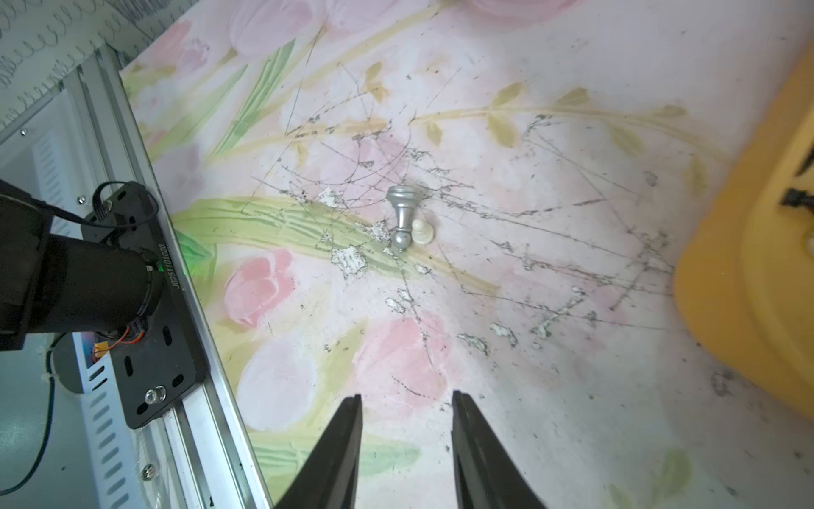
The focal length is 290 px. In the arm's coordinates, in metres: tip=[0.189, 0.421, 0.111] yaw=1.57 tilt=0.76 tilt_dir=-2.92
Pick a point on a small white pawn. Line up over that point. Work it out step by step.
Small white pawn: at (422, 228)
Where the gripper would land: (433, 374)
Gap right in the image ≈ -0.005 m
Gap up in the image ≈ 0.089 m
Image right, in the arm's axes = (cos(yaw), sin(yaw)) = (cos(1.57), sin(1.57)) = (0.001, 1.000)
Image up, in the arm's axes = (-sin(yaw), cos(yaw)) = (-1.000, 0.001)
Move = gap right × image right + gap up × image up = -0.005 × (0.001, 1.000) + 0.089 × (-1.000, 0.001) = (-0.089, -0.005) m
Goal = tip + move = (0.189, 0.421) + (-0.089, -0.005) = (0.100, 0.416) m
Length of the move = √((-0.089)² + (-0.005)²) = 0.089 m
Lined up already (within 0.02 m)? 0.089 ≥ 0.02, so no
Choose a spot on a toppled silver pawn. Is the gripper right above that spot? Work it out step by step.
Toppled silver pawn: at (402, 195)
Where the gripper would land: (433, 374)
Gap right in the image ≈ -0.015 m
Gap up in the image ≈ 0.106 m
Image right, in the arm's axes = (cos(yaw), sin(yaw)) = (cos(1.57), sin(1.57)) = (0.001, 1.000)
Image up, in the arm's axes = (-sin(yaw), cos(yaw)) = (-1.000, 0.001)
Move = gap right × image right + gap up × image up = -0.015 × (0.001, 1.000) + 0.106 × (-1.000, 0.001) = (-0.106, -0.015) m
Goal = tip + move = (0.189, 0.421) + (-0.106, -0.015) = (0.083, 0.406) m
Length of the move = √((-0.106)² + (-0.015)²) = 0.107 m
Lined up (within 0.02 m)? 0.107 ≥ 0.02, so no
